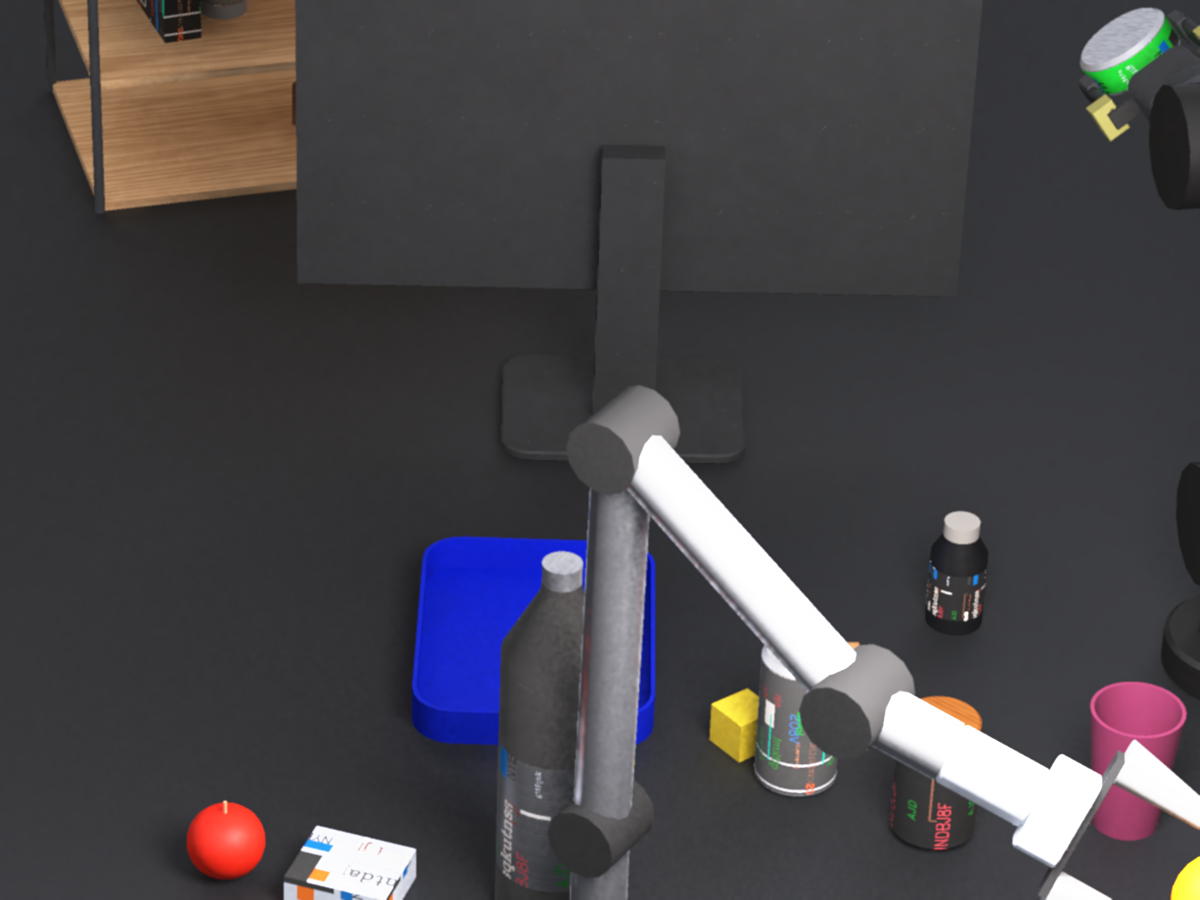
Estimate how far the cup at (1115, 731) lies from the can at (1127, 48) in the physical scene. They're about 2.3 feet apart.
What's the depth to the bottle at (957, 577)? Maybe 11.7 feet.
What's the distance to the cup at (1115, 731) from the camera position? I'd estimate 10.9 feet.
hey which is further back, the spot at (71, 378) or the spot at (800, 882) The spot at (71, 378) is more distant.
